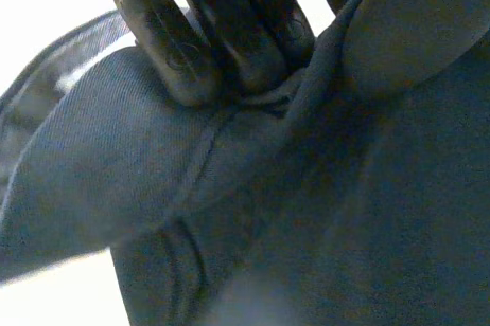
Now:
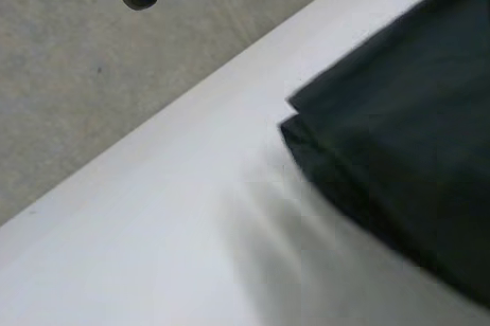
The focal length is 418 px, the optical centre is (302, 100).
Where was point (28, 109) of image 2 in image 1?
out of view
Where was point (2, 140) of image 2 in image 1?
out of view
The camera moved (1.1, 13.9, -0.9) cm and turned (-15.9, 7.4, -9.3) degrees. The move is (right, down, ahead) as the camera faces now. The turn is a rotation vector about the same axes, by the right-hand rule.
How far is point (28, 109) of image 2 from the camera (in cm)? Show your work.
In image 1: out of view, so can't triangulate
Depth by eye ≈ 57.0 cm
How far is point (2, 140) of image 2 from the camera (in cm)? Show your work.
In image 1: out of view, so can't triangulate
Depth by eye ≈ 56.4 cm
